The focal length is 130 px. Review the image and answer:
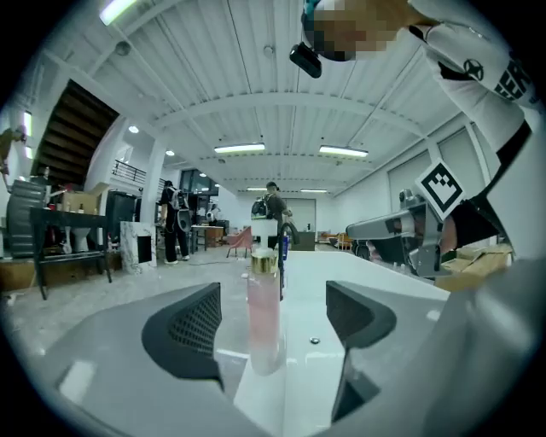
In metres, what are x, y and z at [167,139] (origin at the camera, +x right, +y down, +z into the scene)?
(-2.327, -1.750, 2.066)

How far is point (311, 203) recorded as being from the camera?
4830 mm

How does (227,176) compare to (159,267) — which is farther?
(227,176)

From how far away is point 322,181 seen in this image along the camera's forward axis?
15.035ft

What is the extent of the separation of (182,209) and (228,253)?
1553 millimetres

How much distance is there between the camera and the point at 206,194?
4.83 metres

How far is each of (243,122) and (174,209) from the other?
6.955ft

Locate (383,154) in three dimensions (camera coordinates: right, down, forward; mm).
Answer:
(2890, -1715, 2599)

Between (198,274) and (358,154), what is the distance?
3.87 meters

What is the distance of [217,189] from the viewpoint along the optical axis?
190.95 inches

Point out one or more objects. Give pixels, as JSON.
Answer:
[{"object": "bottle", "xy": [264, 311]}]

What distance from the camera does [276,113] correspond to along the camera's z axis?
6.289 feet

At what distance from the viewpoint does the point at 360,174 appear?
3835mm

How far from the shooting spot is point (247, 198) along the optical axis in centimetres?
476.5

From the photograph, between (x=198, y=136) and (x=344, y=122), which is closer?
(x=344, y=122)

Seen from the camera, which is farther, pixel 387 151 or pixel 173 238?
pixel 387 151

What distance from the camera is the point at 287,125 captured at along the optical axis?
2211mm

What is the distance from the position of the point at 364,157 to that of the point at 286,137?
2.26m
